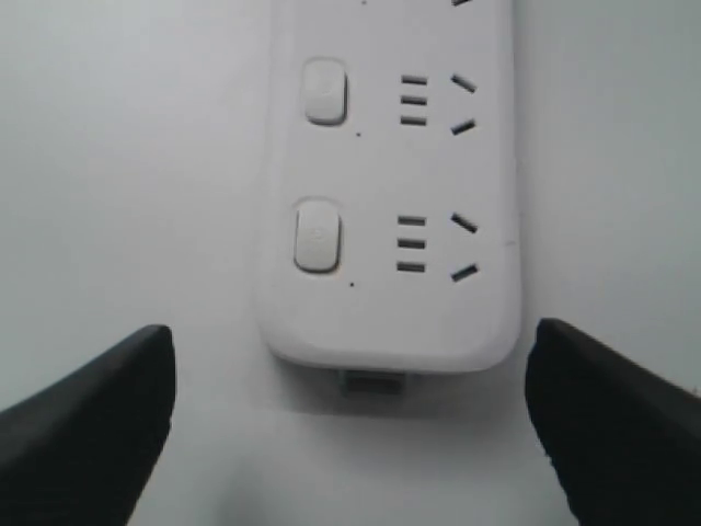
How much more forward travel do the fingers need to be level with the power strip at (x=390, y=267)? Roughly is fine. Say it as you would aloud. three centimetres
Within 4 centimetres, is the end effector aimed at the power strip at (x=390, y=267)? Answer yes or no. yes
